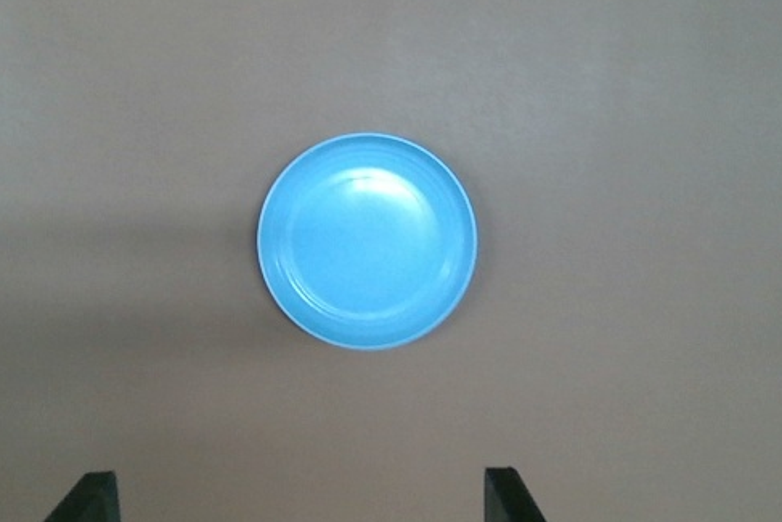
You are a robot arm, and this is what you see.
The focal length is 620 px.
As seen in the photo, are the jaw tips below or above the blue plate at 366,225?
Below

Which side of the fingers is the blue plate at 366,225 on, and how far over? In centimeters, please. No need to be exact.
4 right

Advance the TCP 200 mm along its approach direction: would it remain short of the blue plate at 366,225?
Yes

